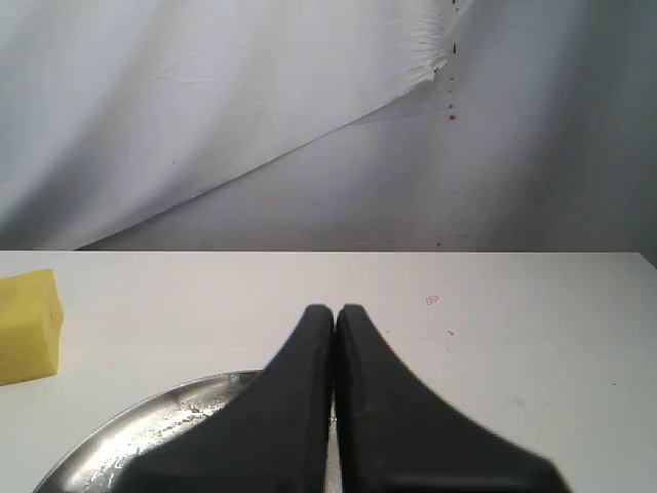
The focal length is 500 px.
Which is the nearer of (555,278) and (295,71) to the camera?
(555,278)

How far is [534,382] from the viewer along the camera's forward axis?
0.451 m

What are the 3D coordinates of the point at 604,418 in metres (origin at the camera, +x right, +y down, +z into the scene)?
(0.221, 0.153, 0.407)

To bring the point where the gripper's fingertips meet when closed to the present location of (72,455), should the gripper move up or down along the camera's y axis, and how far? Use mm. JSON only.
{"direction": "down", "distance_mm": 130}

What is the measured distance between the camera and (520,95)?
820 millimetres

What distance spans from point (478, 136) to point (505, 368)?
484 mm

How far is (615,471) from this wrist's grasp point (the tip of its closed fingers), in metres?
0.342

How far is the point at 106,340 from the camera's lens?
0.541 metres

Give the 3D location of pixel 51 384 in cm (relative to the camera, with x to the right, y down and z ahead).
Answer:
(-25.7, 14.8, 47.6)

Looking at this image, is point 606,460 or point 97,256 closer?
point 606,460

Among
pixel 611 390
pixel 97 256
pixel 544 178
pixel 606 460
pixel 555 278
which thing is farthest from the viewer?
pixel 544 178

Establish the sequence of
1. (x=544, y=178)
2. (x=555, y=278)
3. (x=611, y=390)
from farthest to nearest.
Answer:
(x=544, y=178), (x=555, y=278), (x=611, y=390)

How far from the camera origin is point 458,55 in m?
0.798

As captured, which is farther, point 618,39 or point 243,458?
point 618,39

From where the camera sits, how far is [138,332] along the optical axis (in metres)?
0.553

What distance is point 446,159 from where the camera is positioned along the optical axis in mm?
874

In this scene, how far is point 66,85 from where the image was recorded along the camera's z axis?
80.1 cm

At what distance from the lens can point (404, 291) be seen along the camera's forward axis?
0.614 m

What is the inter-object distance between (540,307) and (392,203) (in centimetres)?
38.9

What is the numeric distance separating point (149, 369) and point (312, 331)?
0.440 metres

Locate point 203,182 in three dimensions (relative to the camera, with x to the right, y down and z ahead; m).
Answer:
(-0.217, -0.078, 0.891)

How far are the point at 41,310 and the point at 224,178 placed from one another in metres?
0.438

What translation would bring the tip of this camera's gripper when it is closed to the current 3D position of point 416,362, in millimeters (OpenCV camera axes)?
(83, 95, 363)

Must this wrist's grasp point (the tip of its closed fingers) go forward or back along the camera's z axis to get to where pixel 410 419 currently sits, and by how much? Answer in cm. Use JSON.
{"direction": "back", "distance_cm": 5.0}

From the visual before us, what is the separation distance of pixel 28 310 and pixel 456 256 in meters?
0.511

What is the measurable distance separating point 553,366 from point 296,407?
46.4 centimetres

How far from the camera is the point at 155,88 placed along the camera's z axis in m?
0.810
